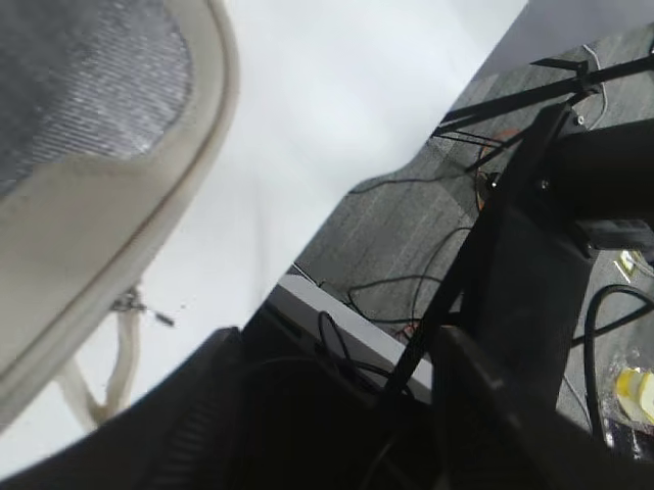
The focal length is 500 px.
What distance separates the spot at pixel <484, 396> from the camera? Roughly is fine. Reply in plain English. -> Close to 3 inches.
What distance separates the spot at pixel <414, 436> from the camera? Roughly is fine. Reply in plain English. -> Close to 18 inches.
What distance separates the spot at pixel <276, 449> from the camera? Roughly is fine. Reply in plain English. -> Close to 19 inches.
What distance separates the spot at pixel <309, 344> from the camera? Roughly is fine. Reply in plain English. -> Close to 25 inches.
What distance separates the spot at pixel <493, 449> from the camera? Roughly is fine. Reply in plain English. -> Close to 3 inches.
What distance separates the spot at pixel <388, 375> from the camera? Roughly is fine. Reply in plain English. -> Close to 23 inches.
